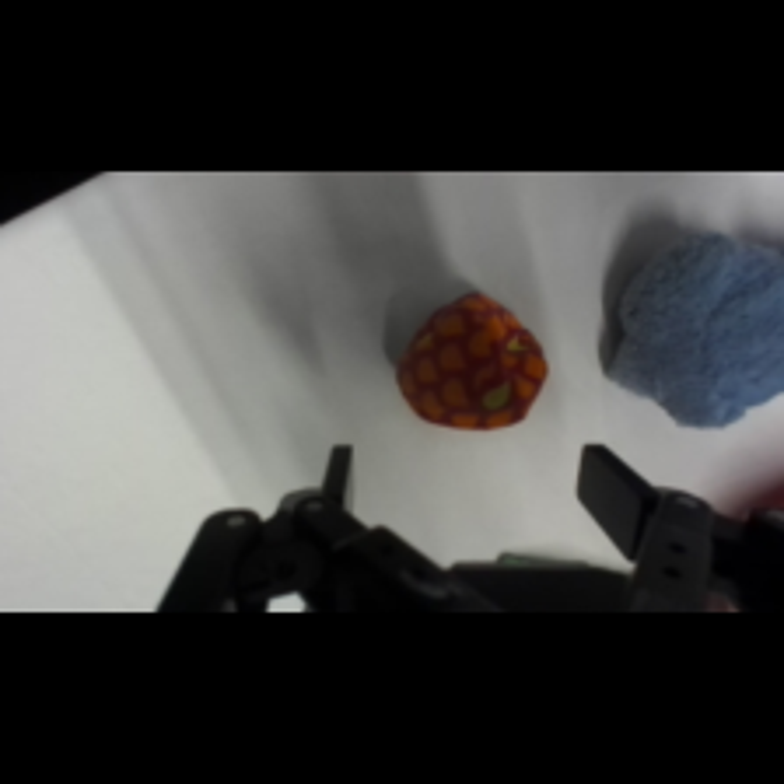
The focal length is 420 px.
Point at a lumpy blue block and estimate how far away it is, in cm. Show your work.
Position in the image: (705, 323)
Opposite edges: (696, 239), (696, 425)
Size in the image = 425 - 239 = 186 px
Real size ≈ 7.8 cm
Depth = focal length × real size / size in the image = 420 × 7.8 / 186 = 17.6 cm
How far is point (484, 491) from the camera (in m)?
0.250
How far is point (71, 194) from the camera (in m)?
0.193
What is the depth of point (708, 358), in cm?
17.5
